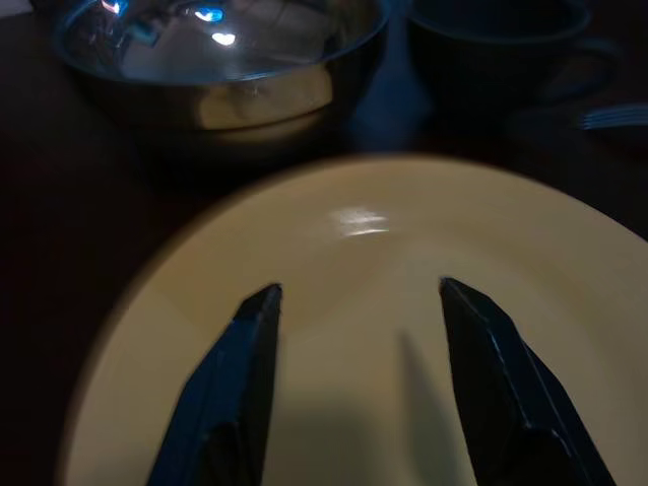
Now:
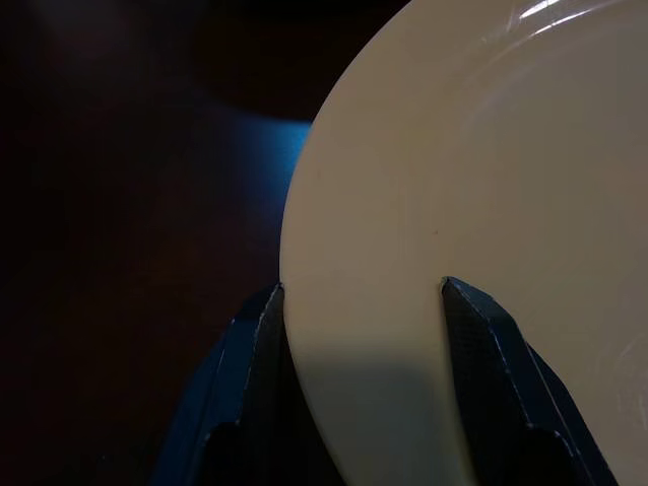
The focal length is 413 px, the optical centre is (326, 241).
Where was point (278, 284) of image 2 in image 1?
on the gripper
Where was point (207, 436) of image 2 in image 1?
on the gripper
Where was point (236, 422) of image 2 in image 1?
on the gripper
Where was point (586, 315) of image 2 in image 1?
out of view
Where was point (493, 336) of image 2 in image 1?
on the gripper
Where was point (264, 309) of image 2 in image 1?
on the gripper
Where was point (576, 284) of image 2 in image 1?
out of view
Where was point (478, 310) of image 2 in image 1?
on the gripper
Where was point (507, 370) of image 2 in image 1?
on the gripper
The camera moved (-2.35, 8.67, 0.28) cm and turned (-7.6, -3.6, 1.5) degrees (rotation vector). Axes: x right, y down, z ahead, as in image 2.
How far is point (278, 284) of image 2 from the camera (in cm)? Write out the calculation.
Same point in image 1: it moves with the camera, so can't triangulate
Depth by eye ≈ 10.2 cm
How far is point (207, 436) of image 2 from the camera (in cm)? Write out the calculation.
Same point in image 1: it moves with the camera, so can't triangulate
Depth by eye ≈ 6.5 cm
